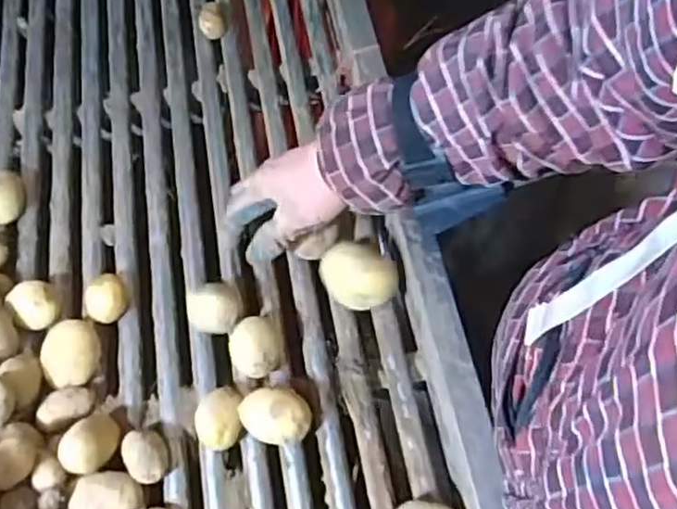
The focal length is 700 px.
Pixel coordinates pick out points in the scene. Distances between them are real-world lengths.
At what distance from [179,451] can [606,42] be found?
1.356ft

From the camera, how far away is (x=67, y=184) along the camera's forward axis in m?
0.67

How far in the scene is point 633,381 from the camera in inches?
9.66

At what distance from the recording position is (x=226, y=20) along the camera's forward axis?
2.458 feet

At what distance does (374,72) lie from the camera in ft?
2.12

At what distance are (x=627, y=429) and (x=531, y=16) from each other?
0.24 metres

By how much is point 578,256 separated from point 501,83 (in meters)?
0.13

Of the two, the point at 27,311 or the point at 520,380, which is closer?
the point at 520,380

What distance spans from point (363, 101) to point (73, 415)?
1.082ft

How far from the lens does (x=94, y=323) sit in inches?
23.00

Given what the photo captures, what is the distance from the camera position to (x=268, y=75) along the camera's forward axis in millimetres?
705

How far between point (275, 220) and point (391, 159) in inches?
4.45

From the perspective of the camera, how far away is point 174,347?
583 millimetres

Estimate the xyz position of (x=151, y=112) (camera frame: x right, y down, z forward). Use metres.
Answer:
(-0.193, -0.146, 0.710)

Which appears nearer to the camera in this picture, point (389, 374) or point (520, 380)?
point (520, 380)

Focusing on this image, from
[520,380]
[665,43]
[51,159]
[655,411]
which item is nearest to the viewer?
[655,411]

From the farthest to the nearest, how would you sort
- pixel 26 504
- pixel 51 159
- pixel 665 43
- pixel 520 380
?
pixel 51 159 → pixel 26 504 → pixel 520 380 → pixel 665 43

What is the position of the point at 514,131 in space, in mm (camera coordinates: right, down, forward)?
(106, -74, 421)

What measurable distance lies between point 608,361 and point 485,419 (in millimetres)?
214

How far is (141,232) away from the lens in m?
0.65

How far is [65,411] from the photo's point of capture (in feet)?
1.77

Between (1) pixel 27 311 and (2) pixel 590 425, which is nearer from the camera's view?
(2) pixel 590 425

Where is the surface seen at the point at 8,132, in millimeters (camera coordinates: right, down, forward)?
(-346, -128, 719)
